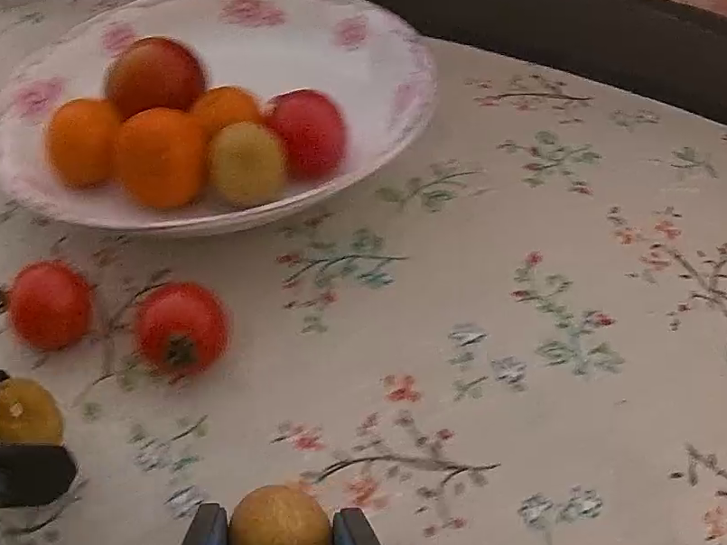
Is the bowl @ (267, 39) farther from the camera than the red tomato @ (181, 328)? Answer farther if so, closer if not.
farther
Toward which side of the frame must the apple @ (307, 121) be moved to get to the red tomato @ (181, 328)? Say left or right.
left
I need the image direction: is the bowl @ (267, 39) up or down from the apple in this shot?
up
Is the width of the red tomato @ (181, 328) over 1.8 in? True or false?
False.
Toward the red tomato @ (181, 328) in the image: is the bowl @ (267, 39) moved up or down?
down
